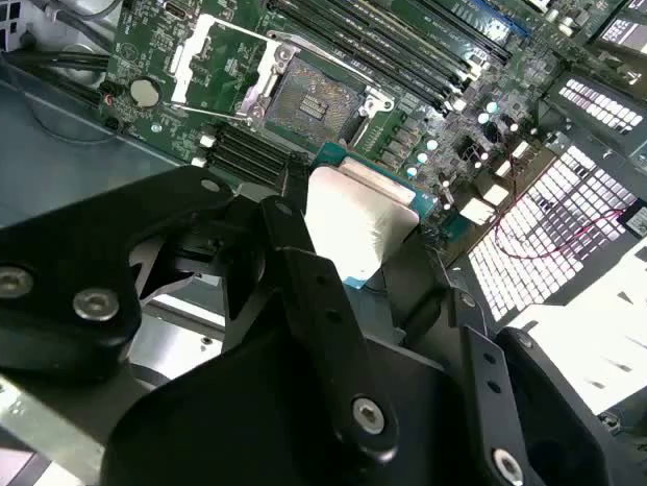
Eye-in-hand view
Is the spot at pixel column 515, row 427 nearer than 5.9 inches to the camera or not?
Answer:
Yes.
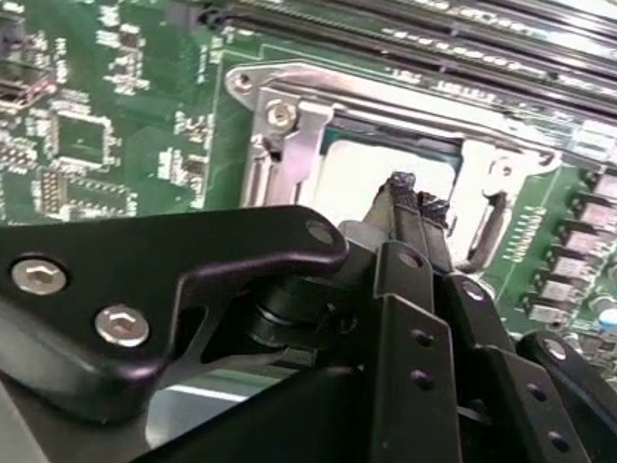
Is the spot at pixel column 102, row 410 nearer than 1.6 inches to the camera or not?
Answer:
No.
